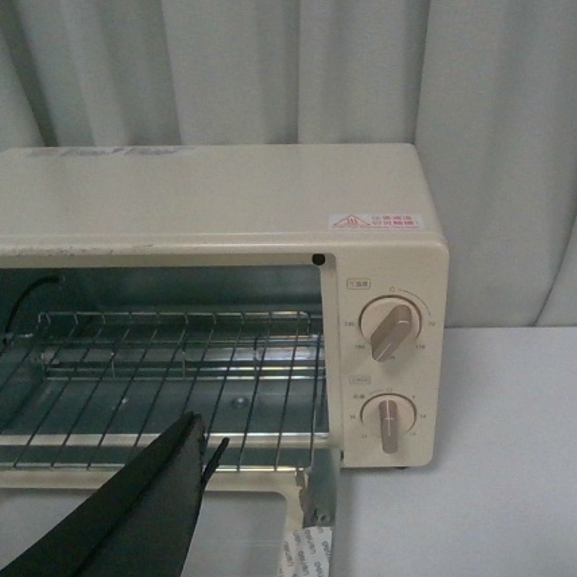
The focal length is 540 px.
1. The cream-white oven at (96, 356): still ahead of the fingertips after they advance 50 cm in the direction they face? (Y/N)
N
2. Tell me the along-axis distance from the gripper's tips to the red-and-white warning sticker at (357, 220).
About 0.22 m
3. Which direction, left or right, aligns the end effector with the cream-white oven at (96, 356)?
Left
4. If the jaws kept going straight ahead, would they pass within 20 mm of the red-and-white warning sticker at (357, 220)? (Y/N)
N
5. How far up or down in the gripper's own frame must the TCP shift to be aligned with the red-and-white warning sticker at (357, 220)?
0.05 m down
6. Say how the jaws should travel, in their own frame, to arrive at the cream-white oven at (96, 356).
0.24 m left, 0.21 m down and 0.30 m forward
